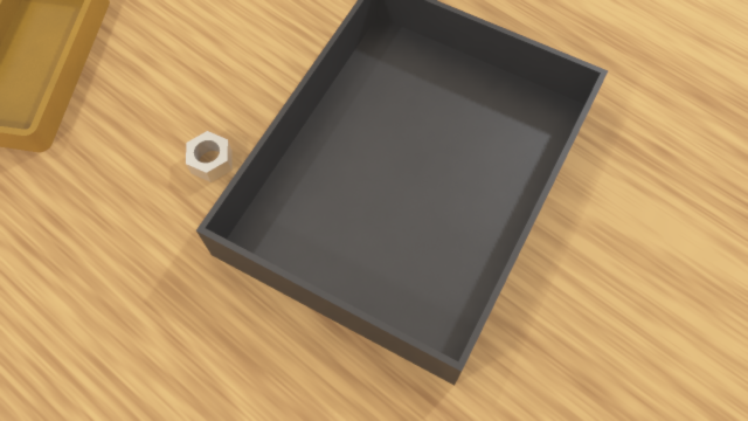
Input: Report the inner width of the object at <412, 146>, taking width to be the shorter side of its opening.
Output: 12 cm.
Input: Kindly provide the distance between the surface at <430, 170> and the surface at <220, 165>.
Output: 10 cm.
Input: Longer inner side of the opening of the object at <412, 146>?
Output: 15 cm.
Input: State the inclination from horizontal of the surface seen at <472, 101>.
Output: 0°.
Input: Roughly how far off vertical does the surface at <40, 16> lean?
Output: 90°.
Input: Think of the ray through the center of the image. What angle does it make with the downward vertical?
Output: 24°.
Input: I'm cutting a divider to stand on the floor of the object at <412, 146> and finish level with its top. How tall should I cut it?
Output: 3 cm.
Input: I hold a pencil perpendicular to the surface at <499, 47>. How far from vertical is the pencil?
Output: 90°.
